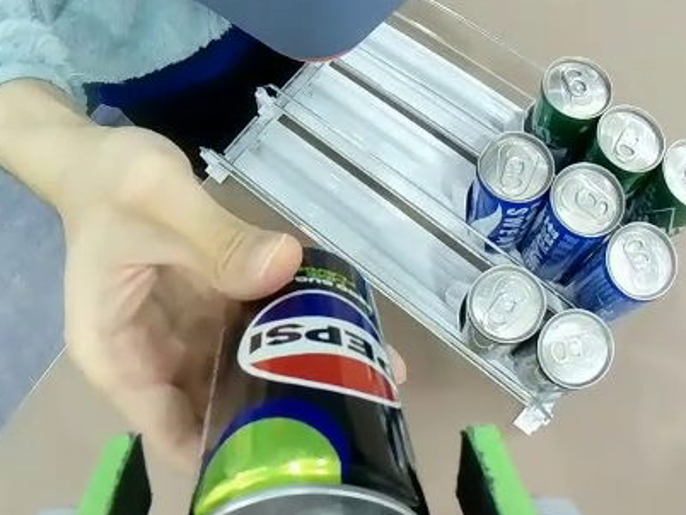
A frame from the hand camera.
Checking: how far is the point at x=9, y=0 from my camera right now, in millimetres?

262 mm

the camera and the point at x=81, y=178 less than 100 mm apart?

no

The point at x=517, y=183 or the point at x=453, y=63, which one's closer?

the point at x=517, y=183

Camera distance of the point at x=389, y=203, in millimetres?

545 mm

